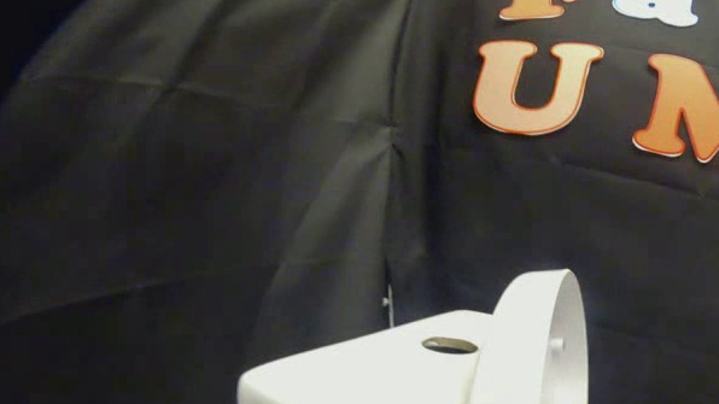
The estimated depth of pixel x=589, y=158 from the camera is 874 millimeters.
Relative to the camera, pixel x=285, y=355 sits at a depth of 874 millimeters.
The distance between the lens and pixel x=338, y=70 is 1035 millimeters.
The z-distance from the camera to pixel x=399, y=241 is 1131 millimeters.
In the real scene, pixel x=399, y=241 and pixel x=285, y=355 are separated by 482 millimeters, point to point.
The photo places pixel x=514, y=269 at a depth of 953 millimeters.
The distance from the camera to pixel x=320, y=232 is 987 millimeters.
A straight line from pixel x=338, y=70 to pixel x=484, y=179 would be 539 millimeters long.
